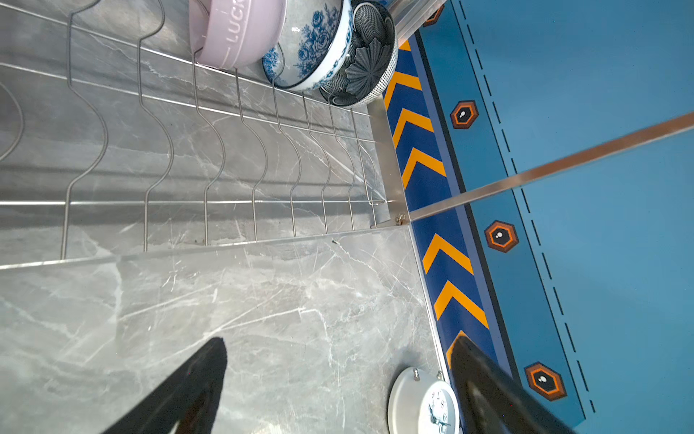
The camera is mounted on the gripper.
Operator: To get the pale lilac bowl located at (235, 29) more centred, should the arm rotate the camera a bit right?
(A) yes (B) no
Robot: B
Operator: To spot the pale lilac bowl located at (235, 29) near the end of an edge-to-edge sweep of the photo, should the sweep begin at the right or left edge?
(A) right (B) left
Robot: A
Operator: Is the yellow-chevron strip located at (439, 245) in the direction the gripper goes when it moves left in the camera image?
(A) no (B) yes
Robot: A
